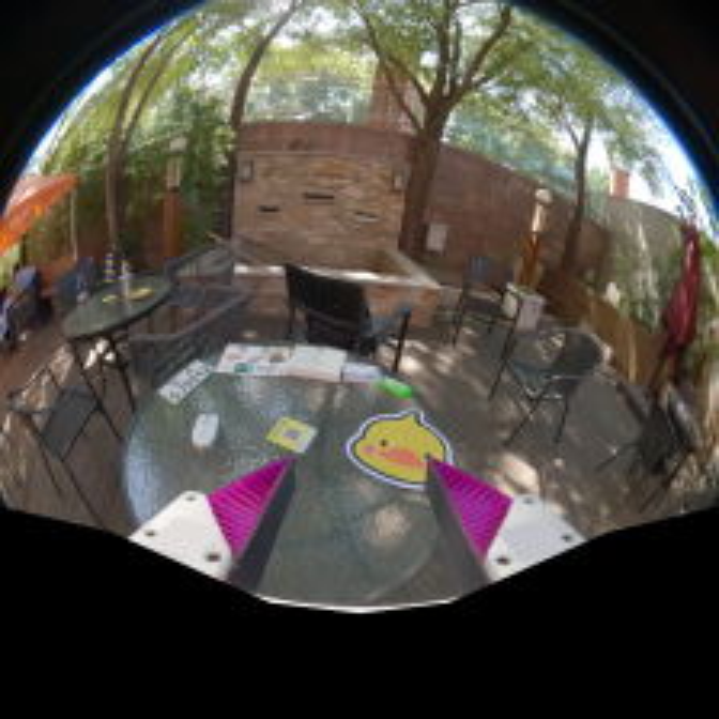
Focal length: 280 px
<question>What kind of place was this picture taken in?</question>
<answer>An outdoor patio with wooden decking</answer>
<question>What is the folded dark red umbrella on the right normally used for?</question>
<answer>It is opened to give people shade from the sun.</answer>
<question>What depth does the camera see the brick wall at 322,187 at (m)?</question>
<answer>3.54</answer>
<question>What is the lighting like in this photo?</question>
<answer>Bright daylight with dappled shade</answer>
<question>How far off is the surface at 476,248 from whoever took this picture (m)?</question>
<answer>4.56</answer>
